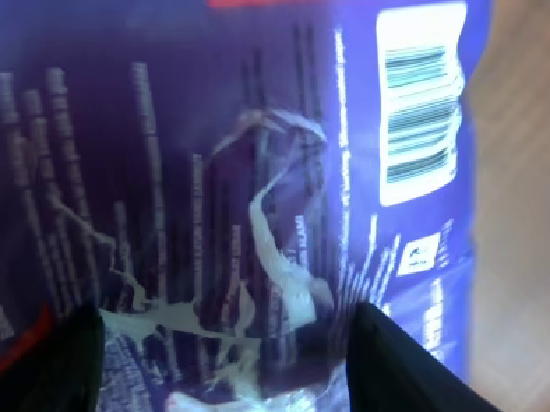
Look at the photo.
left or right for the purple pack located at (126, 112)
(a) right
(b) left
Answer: (b) left
